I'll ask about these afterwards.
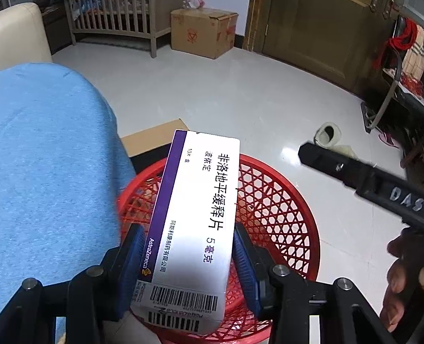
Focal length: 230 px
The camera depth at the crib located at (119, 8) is 4.8 feet.
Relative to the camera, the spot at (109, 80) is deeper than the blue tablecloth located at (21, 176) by 4.1 feet.
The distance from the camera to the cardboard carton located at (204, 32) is 5.2 feet.
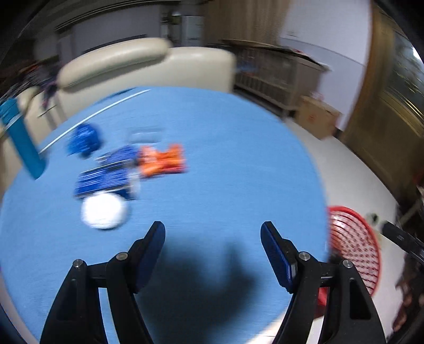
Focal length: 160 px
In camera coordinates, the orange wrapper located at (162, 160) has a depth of 0.8 feet.
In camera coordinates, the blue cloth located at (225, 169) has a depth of 0.9 feet.
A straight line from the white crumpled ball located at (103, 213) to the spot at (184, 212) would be 0.3 feet long.
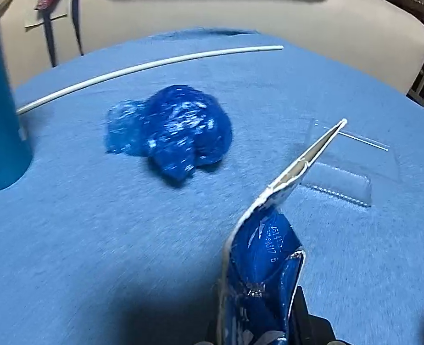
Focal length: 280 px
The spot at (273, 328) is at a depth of 0.3 feet.
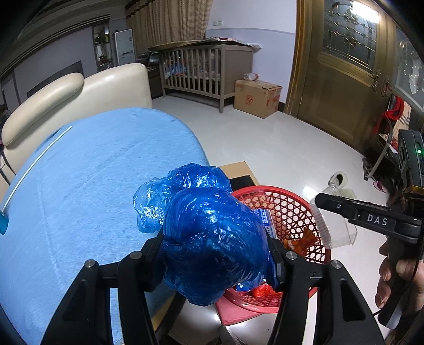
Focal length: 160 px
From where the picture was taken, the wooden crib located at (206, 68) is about 5.3 feet away.
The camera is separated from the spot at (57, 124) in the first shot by 0.8 feet.
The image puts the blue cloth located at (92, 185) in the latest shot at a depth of 0.8 feet.
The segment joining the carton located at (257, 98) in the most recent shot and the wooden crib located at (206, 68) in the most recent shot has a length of 2.3 feet.
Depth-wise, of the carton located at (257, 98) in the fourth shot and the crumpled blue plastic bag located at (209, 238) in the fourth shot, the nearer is the crumpled blue plastic bag.
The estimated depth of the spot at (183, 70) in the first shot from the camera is 5.2 feet.
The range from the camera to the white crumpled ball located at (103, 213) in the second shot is 0.5 feet.
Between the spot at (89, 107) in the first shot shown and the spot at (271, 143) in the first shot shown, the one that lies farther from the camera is the spot at (271, 143) in the first shot shown.
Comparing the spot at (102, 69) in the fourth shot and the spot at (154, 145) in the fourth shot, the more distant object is the spot at (102, 69) in the fourth shot.
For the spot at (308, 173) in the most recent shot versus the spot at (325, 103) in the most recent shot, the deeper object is the spot at (325, 103) in the most recent shot.
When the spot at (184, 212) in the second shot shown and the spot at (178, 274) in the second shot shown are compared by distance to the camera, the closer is the spot at (178, 274) in the second shot shown.
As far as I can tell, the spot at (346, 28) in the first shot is 4.4 feet from the camera.
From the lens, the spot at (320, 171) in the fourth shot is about 3.9 feet away.
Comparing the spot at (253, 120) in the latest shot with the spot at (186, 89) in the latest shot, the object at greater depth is the spot at (186, 89) in the latest shot.
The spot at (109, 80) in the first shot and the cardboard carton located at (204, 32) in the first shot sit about 2.8 feet from each other.
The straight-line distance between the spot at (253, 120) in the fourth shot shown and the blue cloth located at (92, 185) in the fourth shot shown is 5.9 feet.
